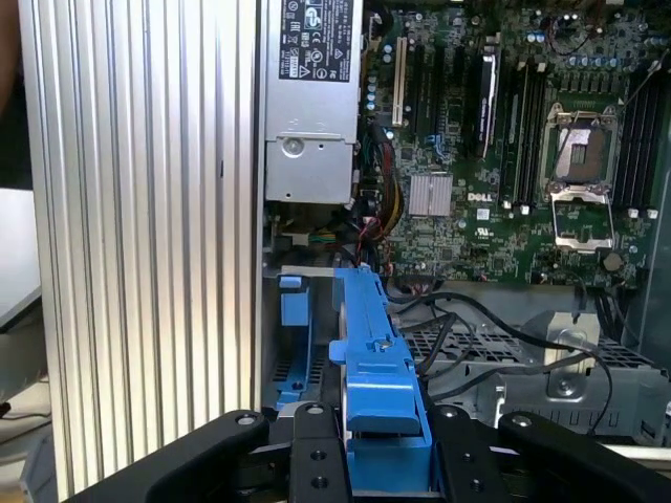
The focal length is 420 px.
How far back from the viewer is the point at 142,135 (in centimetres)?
47.1

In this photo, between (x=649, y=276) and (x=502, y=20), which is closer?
(x=502, y=20)

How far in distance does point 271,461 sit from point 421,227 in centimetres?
38.1

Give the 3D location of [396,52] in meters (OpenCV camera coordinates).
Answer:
(0.063, -0.207, 0.419)

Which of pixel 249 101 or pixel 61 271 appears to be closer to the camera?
pixel 249 101

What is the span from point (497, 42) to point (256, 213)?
26.1 cm

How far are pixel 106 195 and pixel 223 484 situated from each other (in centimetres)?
47.6

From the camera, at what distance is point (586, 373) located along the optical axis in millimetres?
393

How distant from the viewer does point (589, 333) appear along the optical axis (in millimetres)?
386

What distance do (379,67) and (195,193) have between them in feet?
0.81

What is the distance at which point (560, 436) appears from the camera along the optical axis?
0.10m

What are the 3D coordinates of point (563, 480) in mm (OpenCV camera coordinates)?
(55, 53, 98)

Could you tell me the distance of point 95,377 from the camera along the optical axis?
0.51 m

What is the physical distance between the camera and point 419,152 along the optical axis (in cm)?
44.5

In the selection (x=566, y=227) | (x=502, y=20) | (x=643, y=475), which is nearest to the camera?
(x=643, y=475)

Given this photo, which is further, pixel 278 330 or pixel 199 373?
pixel 199 373

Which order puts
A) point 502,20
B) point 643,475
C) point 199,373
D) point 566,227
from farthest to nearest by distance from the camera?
point 199,373
point 566,227
point 502,20
point 643,475

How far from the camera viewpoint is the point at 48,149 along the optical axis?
0.49 meters

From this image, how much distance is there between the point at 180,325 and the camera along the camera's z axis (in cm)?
49.8

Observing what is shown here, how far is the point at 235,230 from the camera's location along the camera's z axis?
1.586 ft

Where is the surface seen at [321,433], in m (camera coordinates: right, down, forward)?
(-0.003, 0.042, 0.099)

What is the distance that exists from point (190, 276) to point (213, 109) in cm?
19.5

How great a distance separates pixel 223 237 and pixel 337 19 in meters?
0.28
